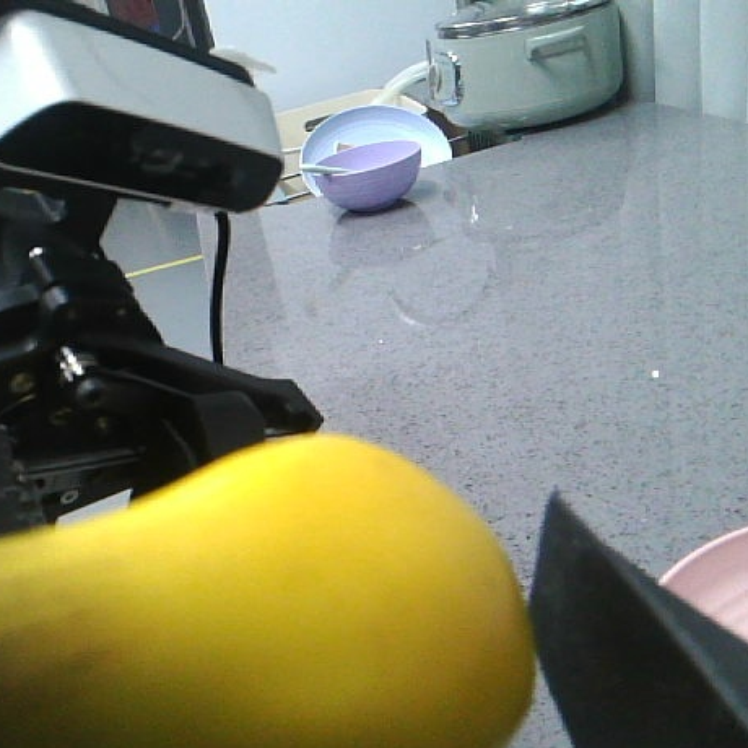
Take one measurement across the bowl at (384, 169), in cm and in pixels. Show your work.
Real size ≈ 11.2 cm
Edge pixels: (317, 186), (418, 169)
Size in pixels = √((418 - 317)² + (186 - 169)²) = 102 px
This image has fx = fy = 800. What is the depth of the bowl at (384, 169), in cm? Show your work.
Depth = focal length · real size / size in pixels = 800 · 11.2 / 102 = 87.8 cm
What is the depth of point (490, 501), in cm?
41.7
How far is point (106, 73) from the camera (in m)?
0.154
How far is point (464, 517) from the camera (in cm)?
7.3
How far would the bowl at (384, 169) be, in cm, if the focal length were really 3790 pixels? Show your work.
Depth = focal length · real size / size in pixels = 3790 · 11.2 / 102 = 416.2 cm
